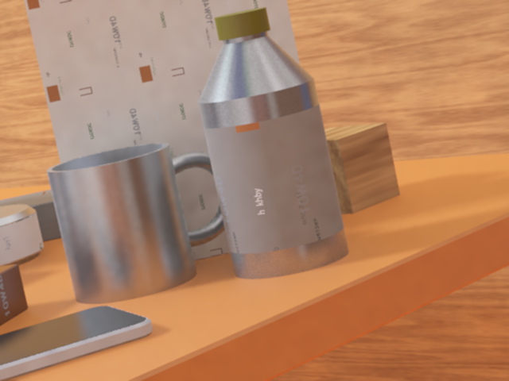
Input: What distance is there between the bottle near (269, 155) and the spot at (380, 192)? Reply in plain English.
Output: The real-world distance between the bottle near (269, 155) and the spot at (380, 192) is approximately 0.199 metres.
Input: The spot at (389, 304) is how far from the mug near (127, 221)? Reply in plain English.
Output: The segment joining the mug near (127, 221) and the spot at (389, 304) has a length of 0.159 metres.
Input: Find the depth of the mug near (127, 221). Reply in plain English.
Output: The mug near (127, 221) sits 0.945 metres from the camera.
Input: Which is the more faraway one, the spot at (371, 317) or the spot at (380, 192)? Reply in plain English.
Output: Seen from the camera, of the spot at (371, 317) and the spot at (380, 192) the further one is the spot at (380, 192).
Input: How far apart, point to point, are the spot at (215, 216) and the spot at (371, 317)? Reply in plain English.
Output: Straight-line distance, the spot at (215, 216) to the spot at (371, 317): 0.154 metres.
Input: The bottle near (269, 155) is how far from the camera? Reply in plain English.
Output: The camera is separated from the bottle near (269, 155) by 0.918 metres.
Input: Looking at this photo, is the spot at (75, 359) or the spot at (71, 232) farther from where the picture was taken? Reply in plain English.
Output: Checking the spot at (75, 359) against the spot at (71, 232), the farther from the camera turns out to be the spot at (71, 232).
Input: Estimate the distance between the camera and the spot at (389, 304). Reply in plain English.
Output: Looking through the camera, the spot at (389, 304) is about 0.896 metres away.
